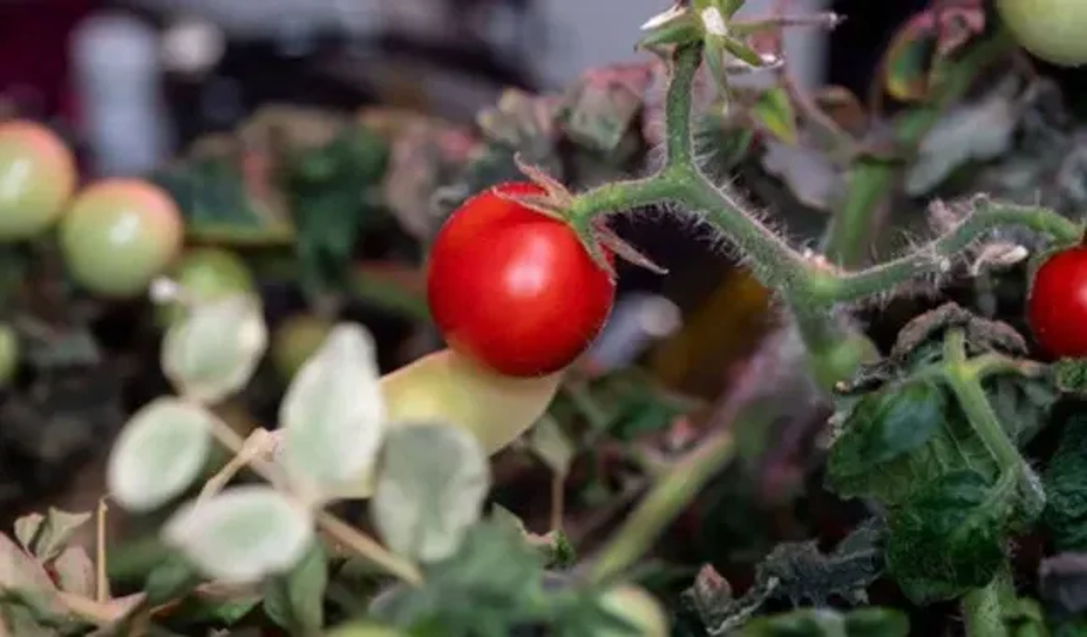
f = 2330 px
Is the leaf stem at (323, 515) or the green unripe tomato at (121, 236) the nearer one?
1) the green unripe tomato 2) the leaf stem
2) the leaf stem
Planning a pinch grasp on the ripe red tomato at (515, 286): how wide is it?
1) 0.6 in 2) 1.0 in 3) 0.4 in
2) 1.0 in
distance camera the green leaf at (333, 415)
1) 9.6 in 2) 19.7 in
1) 9.6 in
Set the gripper width for the green unripe tomato at (121, 236): how wide is it?
0.9 in
